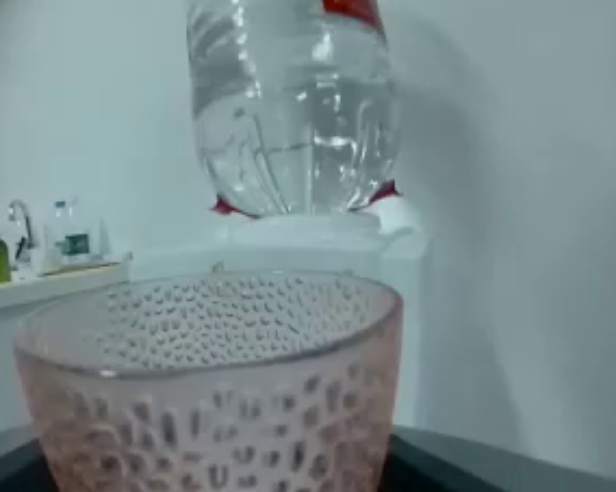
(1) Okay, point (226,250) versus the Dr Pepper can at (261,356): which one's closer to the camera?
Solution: Dr Pepper can not visible
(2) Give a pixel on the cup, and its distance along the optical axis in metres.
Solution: (217,454), 0.041 m
